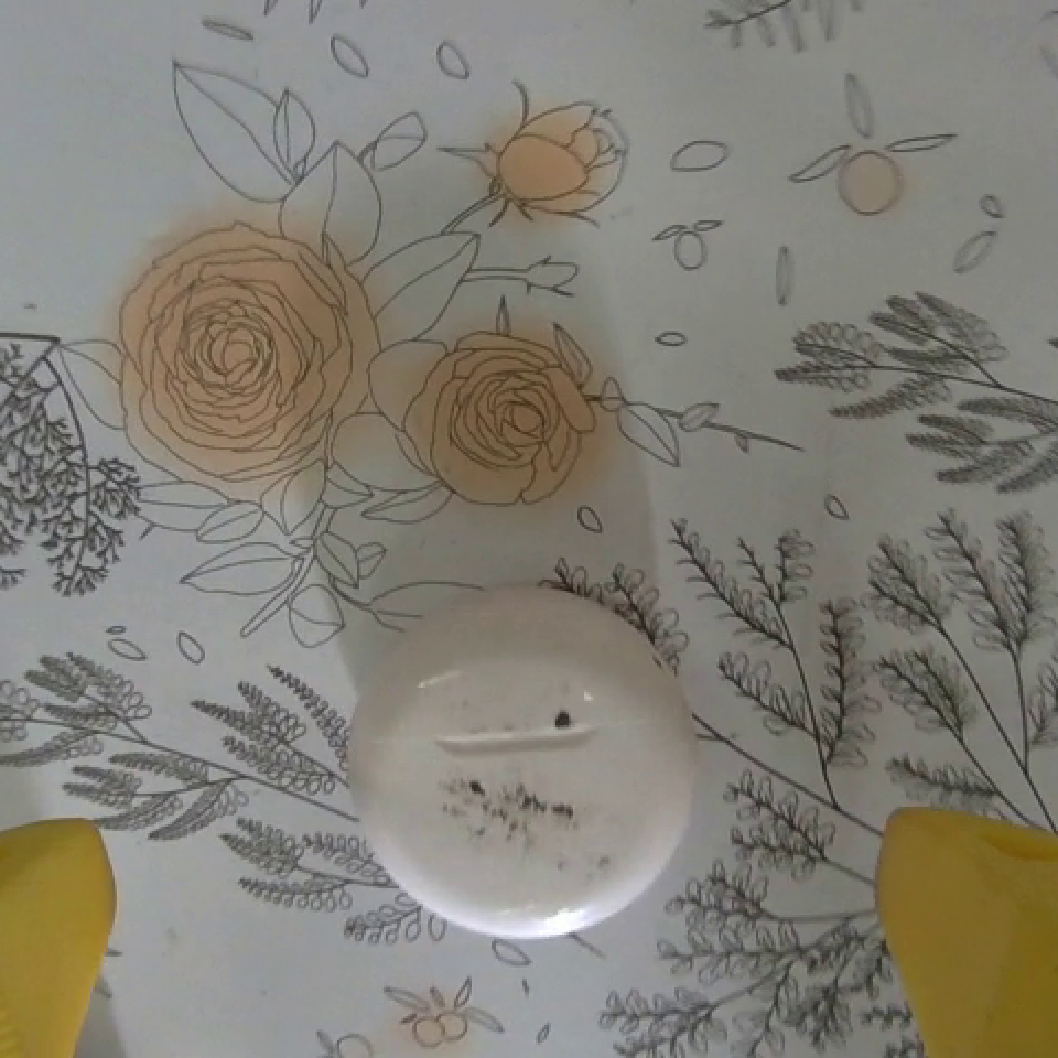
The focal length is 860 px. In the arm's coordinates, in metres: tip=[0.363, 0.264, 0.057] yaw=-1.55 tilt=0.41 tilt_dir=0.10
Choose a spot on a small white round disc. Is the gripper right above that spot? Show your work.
Small white round disc: at (523, 763)
Going straight down, the gripper lands at: (499, 791)
Error right in the picture: about 0.003 m
Error up in the picture: about 0.004 m
Picture right, in the arm's axes = (cos(yaw), sin(yaw)) = (cos(-1.55), sin(-1.55)) = (0.021, -1.000)
Picture up, in the arm's axes = (-sin(yaw), cos(yaw)) = (1.000, 0.021)
Move = error right * picture right + error up * picture up = 0.003 * (0.021, -1.000) + 0.004 * (1.000, 0.021) = (0.004, -0.003) m
New position = tip + move = (0.363, 0.264) + (0.004, -0.003) = (0.367, 0.261) m
Length of the move = sqrt(0.004^2 + (-0.003)^2) = 0.005 m
Lined up (within 0.02 m)? 0.005 < 0.02, so yes
